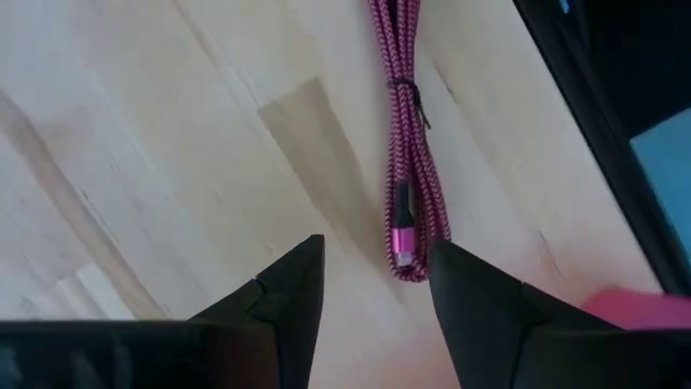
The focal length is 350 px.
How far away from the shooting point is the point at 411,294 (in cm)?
16.9

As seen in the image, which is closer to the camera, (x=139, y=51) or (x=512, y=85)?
(x=139, y=51)

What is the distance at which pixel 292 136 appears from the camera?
0.16 meters

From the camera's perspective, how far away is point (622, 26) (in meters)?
0.18

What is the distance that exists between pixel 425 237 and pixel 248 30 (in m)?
0.12

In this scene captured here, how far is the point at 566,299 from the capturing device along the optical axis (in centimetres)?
18.1

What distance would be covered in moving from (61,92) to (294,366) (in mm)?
152

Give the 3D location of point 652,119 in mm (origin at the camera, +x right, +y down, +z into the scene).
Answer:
(162, -41, 184)

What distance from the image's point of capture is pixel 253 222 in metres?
0.16

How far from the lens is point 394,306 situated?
0.550ft

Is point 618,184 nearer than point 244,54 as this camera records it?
No

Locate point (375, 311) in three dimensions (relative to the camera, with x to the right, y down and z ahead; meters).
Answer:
(0.013, 0.055, 0.166)

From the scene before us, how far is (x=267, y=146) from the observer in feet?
0.51

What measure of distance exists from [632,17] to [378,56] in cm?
13.7

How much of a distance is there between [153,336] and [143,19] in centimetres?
15.7

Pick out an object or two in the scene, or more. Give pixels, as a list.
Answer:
- magenta braided USB cable (409,142)

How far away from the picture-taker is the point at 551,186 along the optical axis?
0.581 feet
